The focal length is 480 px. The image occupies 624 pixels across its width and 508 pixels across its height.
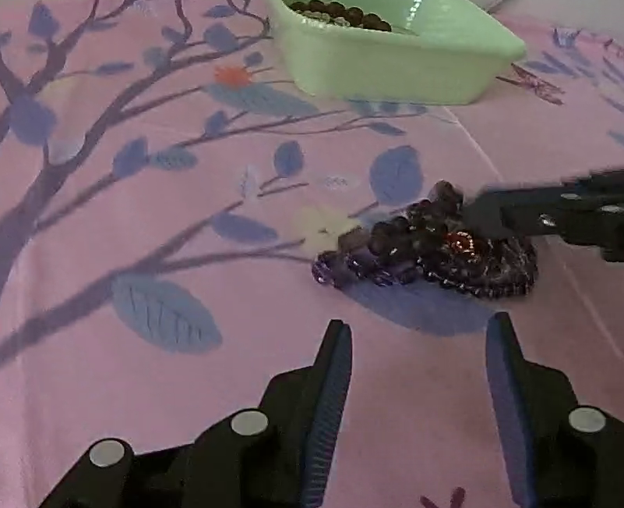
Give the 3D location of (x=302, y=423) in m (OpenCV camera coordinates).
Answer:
(-0.003, 0.031, 0.084)

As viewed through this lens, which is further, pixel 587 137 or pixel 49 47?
pixel 587 137

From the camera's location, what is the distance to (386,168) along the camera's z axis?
25.0 cm

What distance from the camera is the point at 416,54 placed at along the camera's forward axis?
0.26 meters

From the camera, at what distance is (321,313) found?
0.602 ft

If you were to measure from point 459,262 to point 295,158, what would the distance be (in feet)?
0.33

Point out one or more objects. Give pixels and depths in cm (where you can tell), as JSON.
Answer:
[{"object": "green tray", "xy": [398, 65], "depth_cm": 26.8}, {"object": "pink flowered cloth", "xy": [102, 229], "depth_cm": 19.0}, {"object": "brown bead bracelet", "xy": [336, 11]}]

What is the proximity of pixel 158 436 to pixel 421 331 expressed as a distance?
10.7 cm

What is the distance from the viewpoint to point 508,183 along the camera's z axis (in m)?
0.26

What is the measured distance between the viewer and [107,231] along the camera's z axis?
0.623 ft

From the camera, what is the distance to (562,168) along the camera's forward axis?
285 millimetres

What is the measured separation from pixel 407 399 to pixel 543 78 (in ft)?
1.20

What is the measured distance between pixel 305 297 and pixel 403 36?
15.8 centimetres

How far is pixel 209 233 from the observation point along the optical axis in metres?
0.20

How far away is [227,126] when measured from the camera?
0.821 ft

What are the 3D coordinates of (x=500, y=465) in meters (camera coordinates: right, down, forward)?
(0.064, 0.078, 0.151)

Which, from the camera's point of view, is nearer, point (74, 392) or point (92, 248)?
point (74, 392)

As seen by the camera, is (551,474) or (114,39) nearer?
(551,474)
